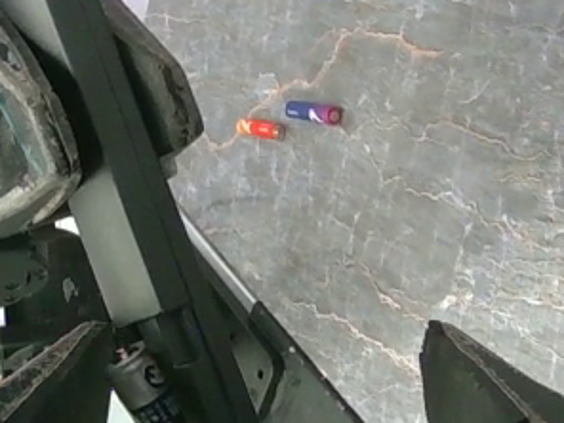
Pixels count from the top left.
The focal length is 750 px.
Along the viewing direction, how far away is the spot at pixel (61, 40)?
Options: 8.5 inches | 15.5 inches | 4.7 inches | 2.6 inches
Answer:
4.7 inches
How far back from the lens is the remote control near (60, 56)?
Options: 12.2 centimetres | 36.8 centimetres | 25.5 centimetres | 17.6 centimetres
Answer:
12.2 centimetres
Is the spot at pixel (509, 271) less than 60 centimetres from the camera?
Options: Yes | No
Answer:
Yes
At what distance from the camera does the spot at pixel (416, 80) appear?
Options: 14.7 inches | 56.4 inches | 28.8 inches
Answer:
14.7 inches
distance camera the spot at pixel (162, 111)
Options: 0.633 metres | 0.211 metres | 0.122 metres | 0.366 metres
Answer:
0.122 metres
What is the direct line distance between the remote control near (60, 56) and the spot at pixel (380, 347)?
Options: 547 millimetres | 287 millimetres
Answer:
287 millimetres
